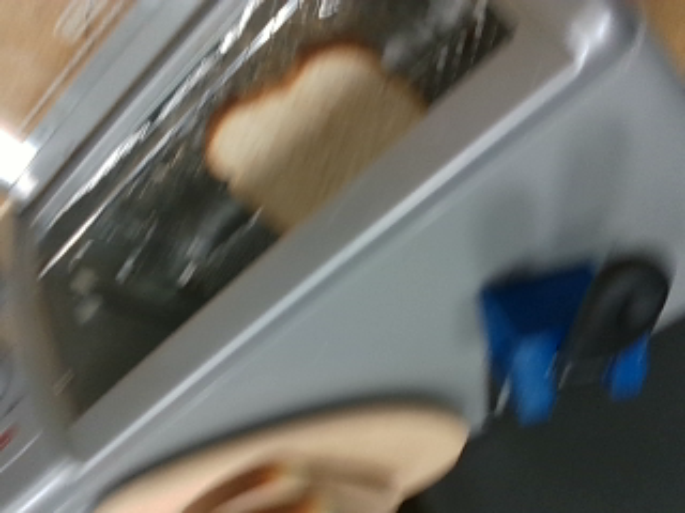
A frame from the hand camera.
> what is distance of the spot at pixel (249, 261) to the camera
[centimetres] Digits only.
45.8
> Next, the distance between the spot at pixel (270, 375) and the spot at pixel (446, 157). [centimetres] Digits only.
12.4
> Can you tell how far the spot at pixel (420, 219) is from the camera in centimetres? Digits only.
22.7
